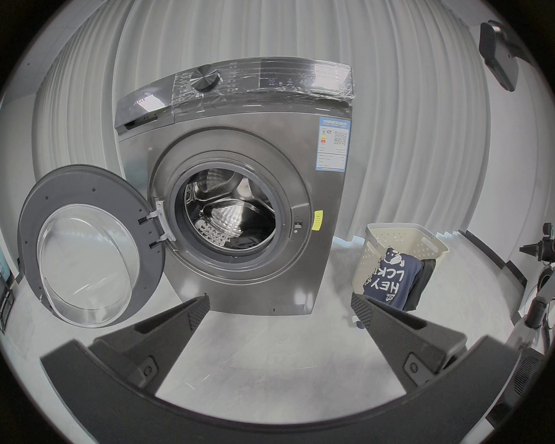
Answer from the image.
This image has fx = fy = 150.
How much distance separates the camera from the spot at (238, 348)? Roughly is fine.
Approx. 46 cm.
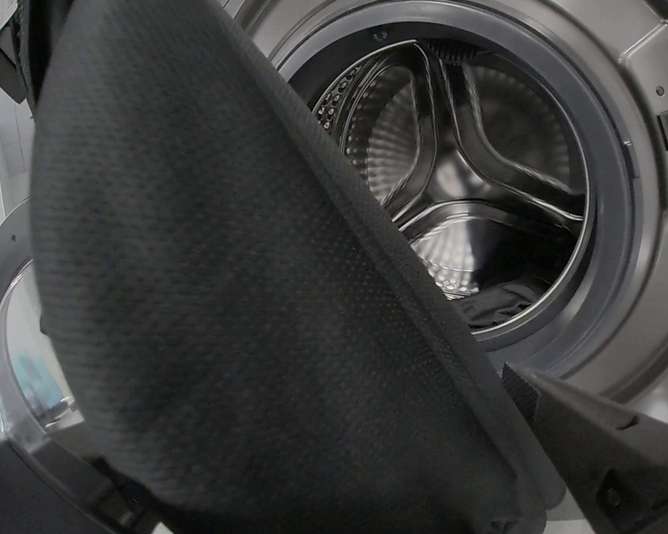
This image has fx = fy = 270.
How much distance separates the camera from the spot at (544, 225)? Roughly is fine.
Approx. 34 cm.
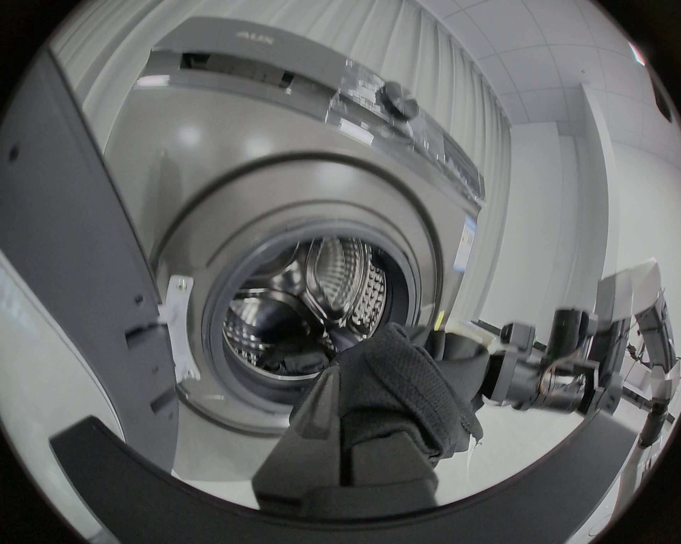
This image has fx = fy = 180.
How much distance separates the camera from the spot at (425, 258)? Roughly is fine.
Approx. 29 cm.
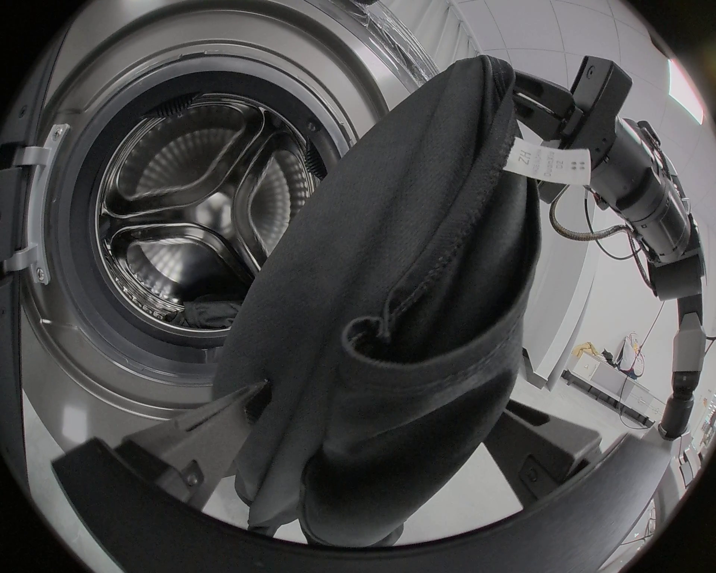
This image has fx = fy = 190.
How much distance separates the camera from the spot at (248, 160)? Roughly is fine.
Approx. 34 cm.
